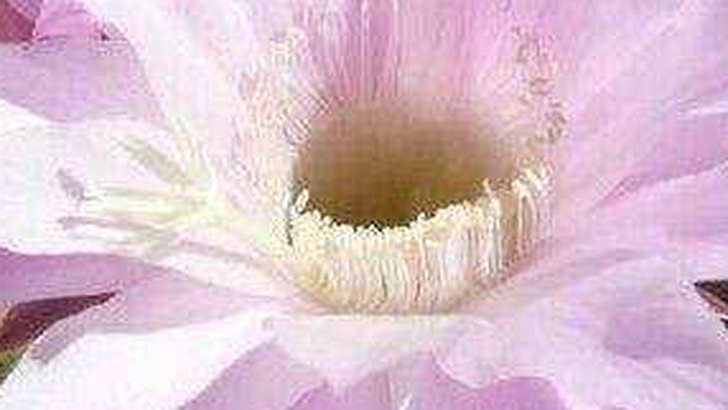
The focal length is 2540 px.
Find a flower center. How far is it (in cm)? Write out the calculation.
Location: (362, 156)
Edges: (82, 233), (556, 100)
Size in the image = sqrt((556 - 82)^2 + (233 - 100)^2) = 492 px
Actual size: about 5.0 cm
Depth = focal length * actual size / size in the image = 2540 * 5.0 / 492 = 25.8 cm
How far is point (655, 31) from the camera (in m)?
0.237
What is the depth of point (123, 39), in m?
0.236
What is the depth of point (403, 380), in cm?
22.6
